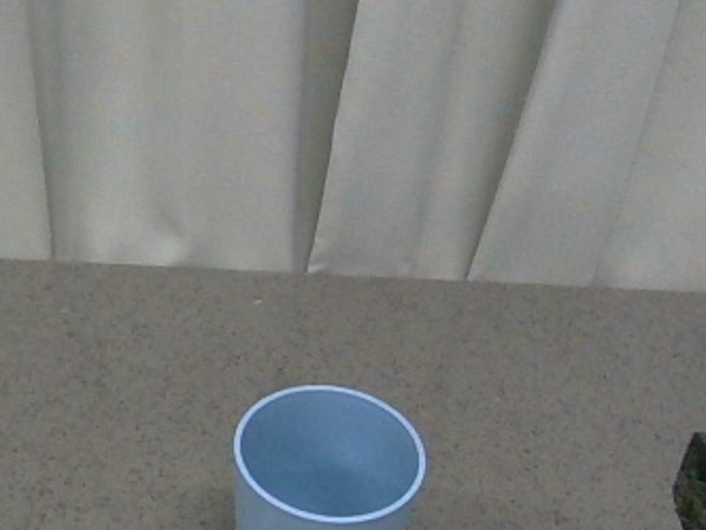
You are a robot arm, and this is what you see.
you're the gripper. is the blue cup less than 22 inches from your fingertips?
Yep
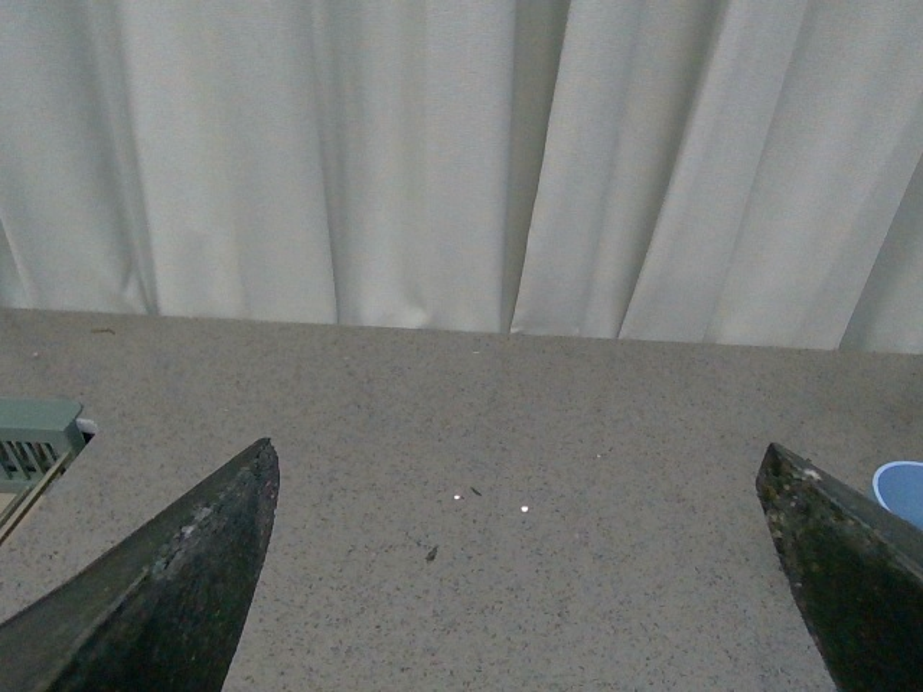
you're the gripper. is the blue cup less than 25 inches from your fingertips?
Yep
